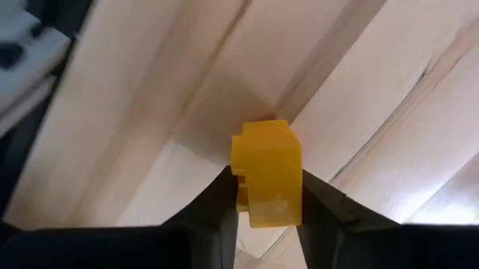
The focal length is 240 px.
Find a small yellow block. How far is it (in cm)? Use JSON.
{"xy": [266, 168], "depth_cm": 8.2}
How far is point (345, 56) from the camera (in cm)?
10.1
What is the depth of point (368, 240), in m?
0.049
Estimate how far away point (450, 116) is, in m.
0.111
